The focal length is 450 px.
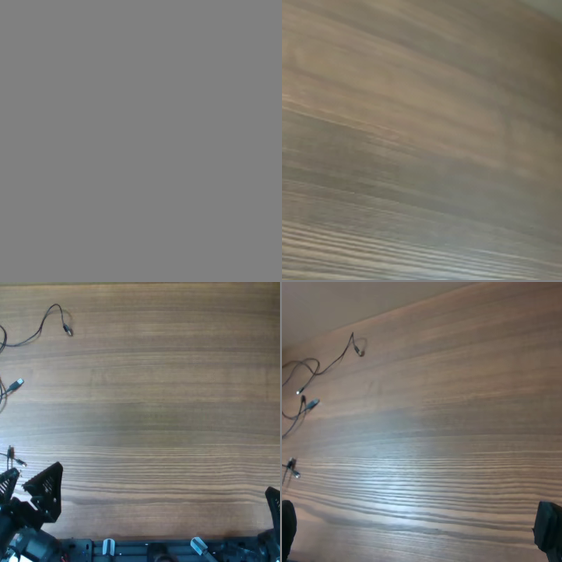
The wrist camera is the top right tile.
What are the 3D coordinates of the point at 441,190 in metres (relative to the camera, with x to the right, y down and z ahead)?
(0.023, 0.061, 0.561)

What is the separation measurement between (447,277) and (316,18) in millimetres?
351

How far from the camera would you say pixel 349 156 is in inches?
19.81

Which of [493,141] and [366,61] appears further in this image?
[493,141]

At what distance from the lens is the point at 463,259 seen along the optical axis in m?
0.536

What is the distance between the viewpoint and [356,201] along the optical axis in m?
0.486

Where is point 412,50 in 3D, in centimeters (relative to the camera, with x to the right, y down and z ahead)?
(-1.4, -12.7, 63.7)

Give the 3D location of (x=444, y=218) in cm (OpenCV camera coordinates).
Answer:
(2.6, 9.2, 54.5)

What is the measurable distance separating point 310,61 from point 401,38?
158 millimetres

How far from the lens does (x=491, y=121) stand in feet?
2.200

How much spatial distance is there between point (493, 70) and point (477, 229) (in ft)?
0.907

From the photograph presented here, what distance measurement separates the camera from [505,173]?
25.24 inches

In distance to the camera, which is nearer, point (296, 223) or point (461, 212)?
point (296, 223)

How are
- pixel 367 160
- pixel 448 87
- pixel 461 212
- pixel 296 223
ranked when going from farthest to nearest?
pixel 448 87 > pixel 461 212 > pixel 367 160 > pixel 296 223

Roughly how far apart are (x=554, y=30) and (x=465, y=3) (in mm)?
232

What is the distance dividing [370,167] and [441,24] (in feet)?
0.973

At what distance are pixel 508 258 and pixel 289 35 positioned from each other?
38.3cm

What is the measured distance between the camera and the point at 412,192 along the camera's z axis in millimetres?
533

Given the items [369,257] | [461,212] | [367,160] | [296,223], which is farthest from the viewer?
[461,212]

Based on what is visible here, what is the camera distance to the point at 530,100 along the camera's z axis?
752mm

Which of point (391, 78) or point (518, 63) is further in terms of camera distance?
point (518, 63)

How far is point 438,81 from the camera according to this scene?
2.104 ft

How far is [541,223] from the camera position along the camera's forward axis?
2.103 ft
